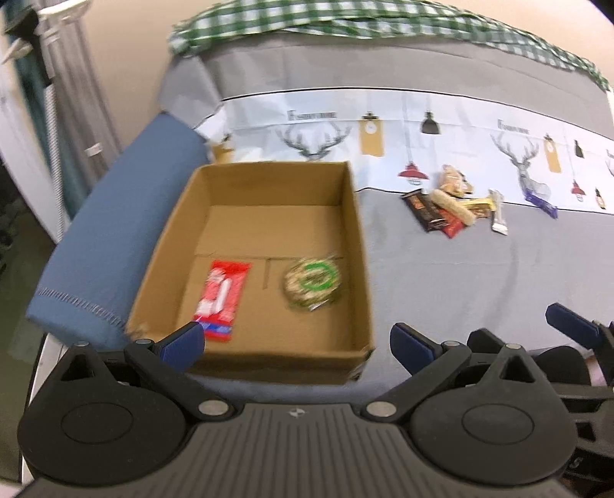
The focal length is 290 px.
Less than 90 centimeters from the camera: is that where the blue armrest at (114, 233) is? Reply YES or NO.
YES
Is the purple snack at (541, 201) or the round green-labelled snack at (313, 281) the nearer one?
round green-labelled snack
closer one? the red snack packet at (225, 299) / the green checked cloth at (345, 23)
red snack packet
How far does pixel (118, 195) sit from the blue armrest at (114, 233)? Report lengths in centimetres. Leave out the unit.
8.9
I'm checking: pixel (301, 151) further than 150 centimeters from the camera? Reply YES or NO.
NO
